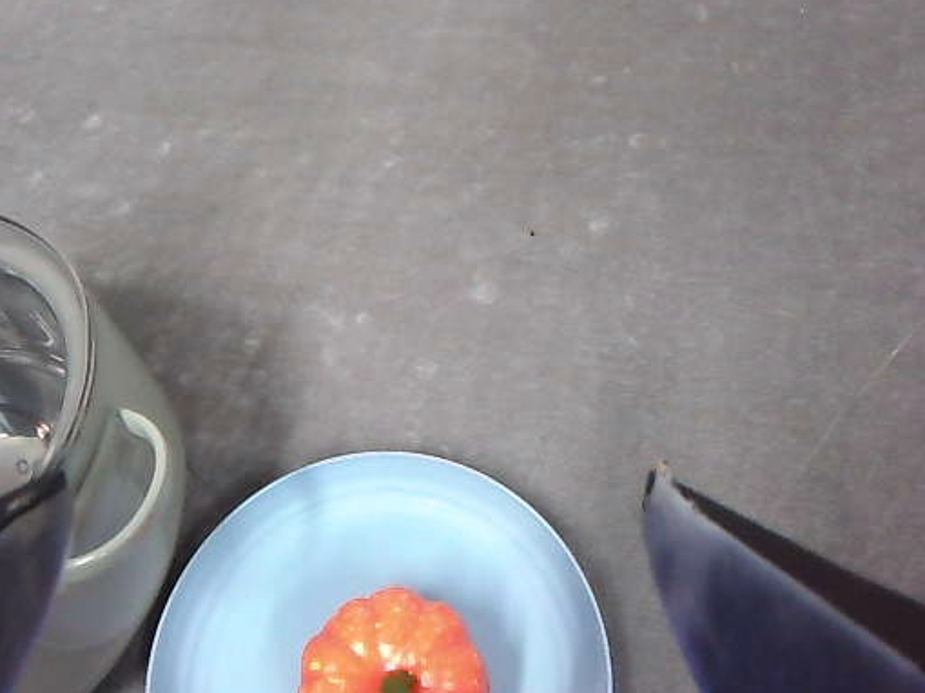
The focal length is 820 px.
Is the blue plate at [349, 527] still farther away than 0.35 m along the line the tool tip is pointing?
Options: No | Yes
No
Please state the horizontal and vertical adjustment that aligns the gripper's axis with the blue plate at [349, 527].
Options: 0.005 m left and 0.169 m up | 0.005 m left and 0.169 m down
0.005 m left and 0.169 m down
